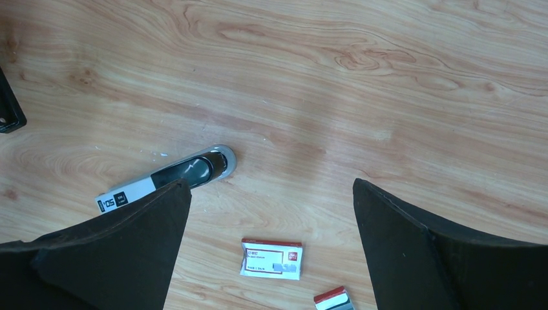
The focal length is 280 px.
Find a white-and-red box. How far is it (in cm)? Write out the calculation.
Position in the image: (273, 258)
Opposite edges: (243, 257), (301, 261)
Size in pixels = sqrt((301 - 243)**2 + (261 - 257)**2) = 58 px
Actual size ~ 6.4 cm
Depth = focal length * actual size / size in pixels = 280 * 6.4 / 58 = 30.9 cm
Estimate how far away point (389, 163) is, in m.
0.30
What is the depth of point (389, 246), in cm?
10.1
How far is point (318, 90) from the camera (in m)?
0.29
